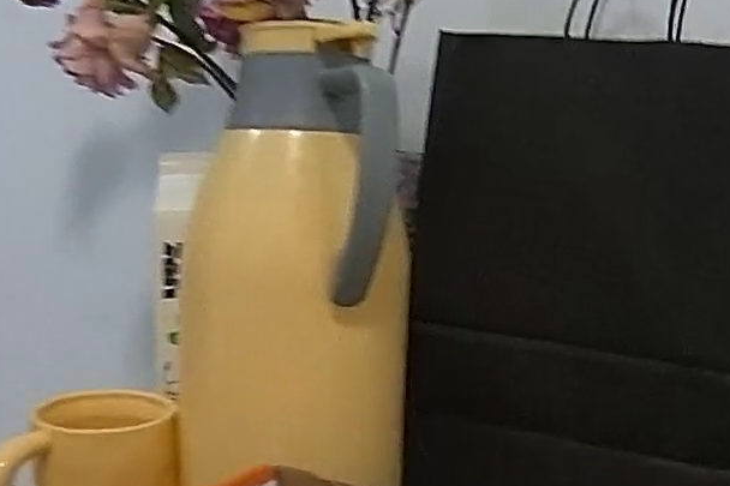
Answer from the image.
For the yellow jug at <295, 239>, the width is 0.130 metres.
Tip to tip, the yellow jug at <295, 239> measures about 0.247 metres.
